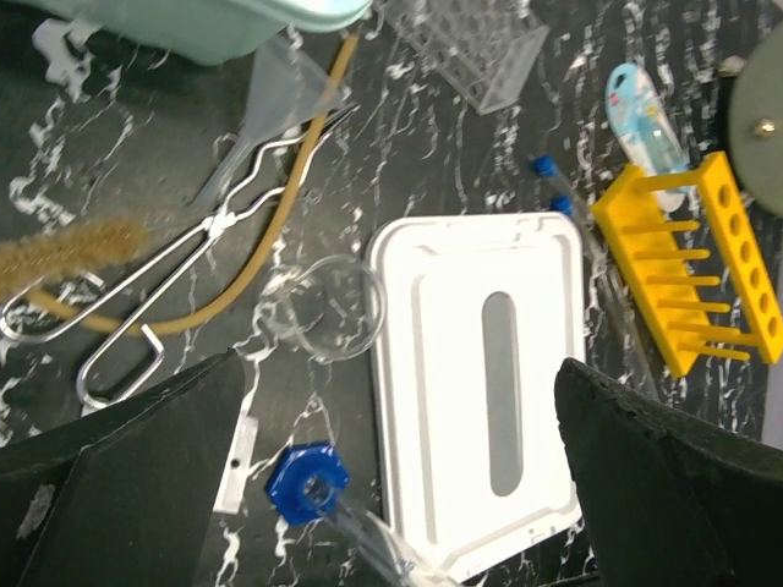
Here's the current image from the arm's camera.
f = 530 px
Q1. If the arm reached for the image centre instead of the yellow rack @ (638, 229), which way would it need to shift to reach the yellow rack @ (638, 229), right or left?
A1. right

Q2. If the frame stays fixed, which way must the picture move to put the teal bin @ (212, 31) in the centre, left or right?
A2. right

